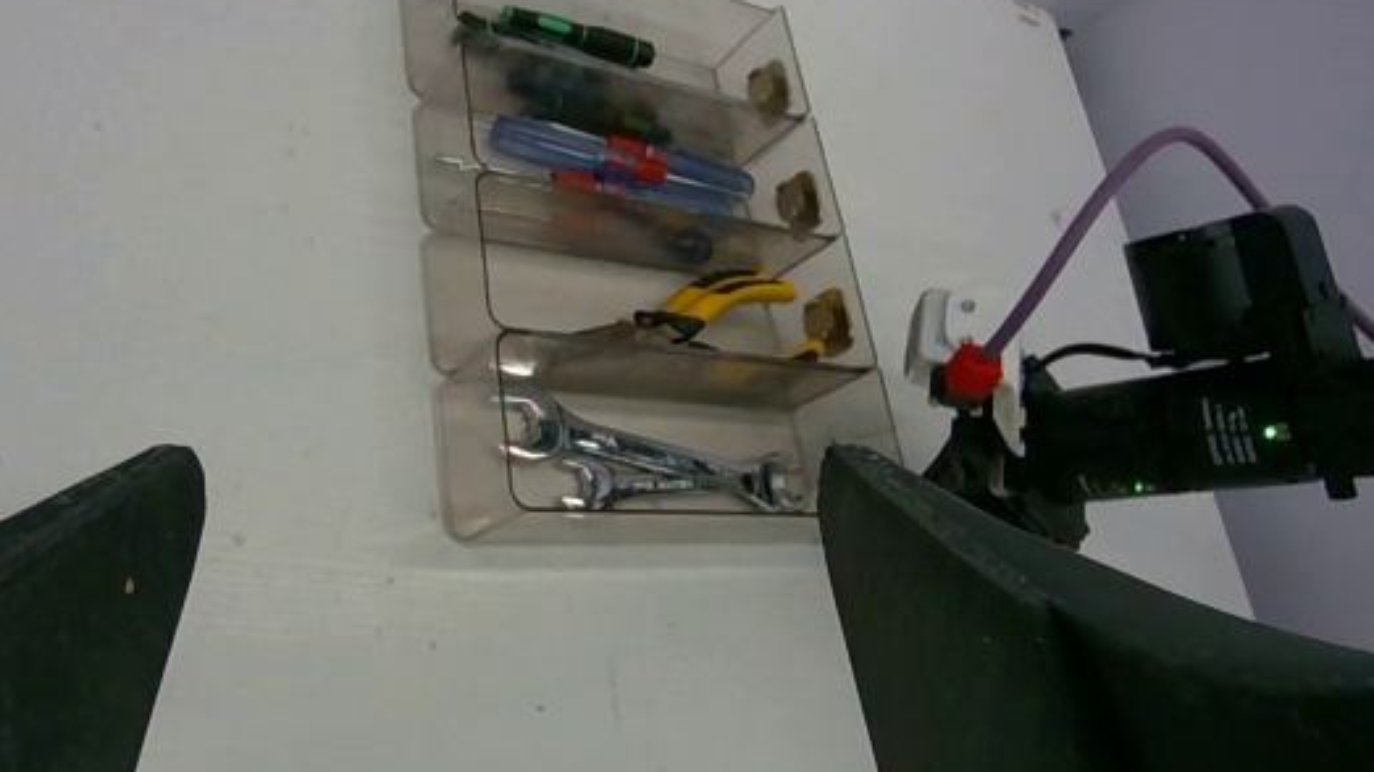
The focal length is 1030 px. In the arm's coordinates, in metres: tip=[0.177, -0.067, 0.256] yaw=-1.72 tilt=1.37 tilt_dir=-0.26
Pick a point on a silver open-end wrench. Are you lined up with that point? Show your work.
Silver open-end wrench: pixel (555, 434)
Spot straight below the gripper: (174, 698)
Gap right in the picture ≈ 0.157 m
Gap up in the picture ≈ 0.131 m
Picture right, in the arm's axes = (cos(yaw), sin(yaw)) = (cos(-1.72), sin(-1.72)) = (-0.149, -0.989)
Picture up, in the arm's axes = (-sin(yaw), cos(yaw)) = (0.989, -0.149)
Move = gap right × picture right + gap up × picture up = 0.157 × (-0.149, -0.989) + 0.131 × (0.989, -0.149) = (0.106, -0.175) m
Target = tip + move = (0.177, -0.067) + (0.106, -0.175) = (0.283, -0.242) m
Length of the move = √(0.106² + (-0.175)²) = 0.205 m
Lined up (within 0.02 m)? 0.205 ≥ 0.02, so no
